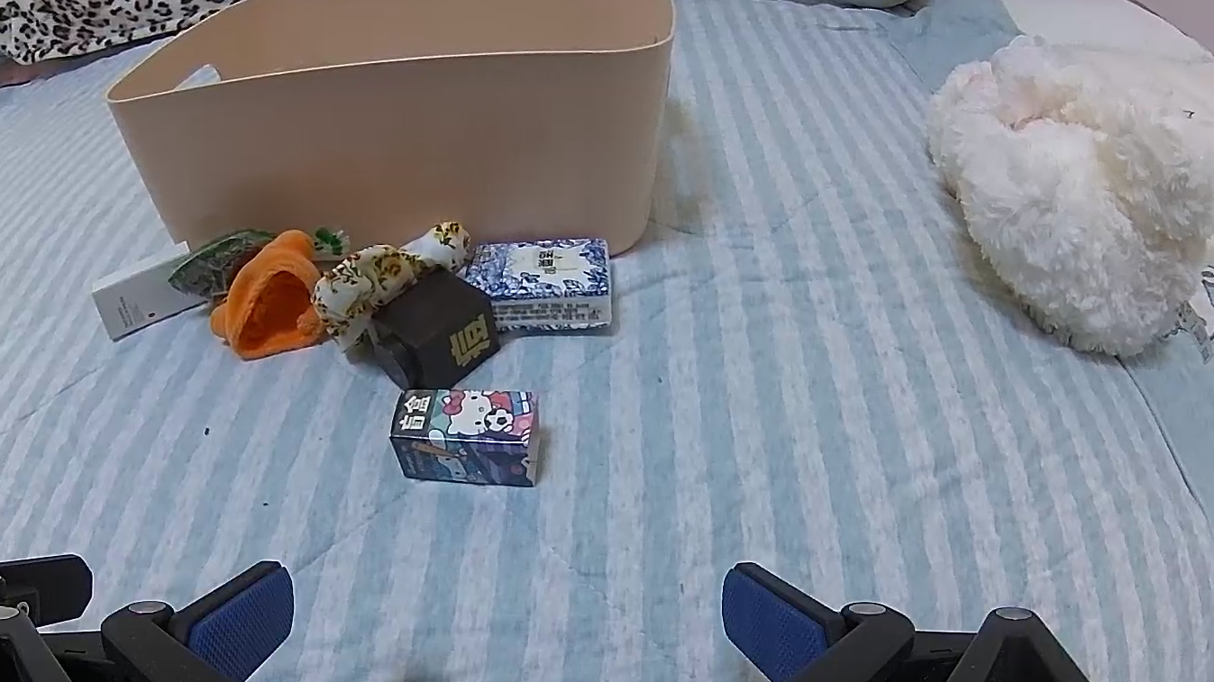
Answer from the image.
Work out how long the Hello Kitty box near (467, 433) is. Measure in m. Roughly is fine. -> Approximately 0.05 m.
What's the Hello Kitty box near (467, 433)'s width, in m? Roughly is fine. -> Approximately 0.03 m.
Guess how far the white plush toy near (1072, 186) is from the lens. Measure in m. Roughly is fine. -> Approximately 0.23 m.
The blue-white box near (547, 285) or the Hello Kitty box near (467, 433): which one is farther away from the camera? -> The blue-white box.
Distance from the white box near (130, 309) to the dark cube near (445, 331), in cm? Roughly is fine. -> Approximately 18 cm.
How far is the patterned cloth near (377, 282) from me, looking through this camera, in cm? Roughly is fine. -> Approximately 26 cm.
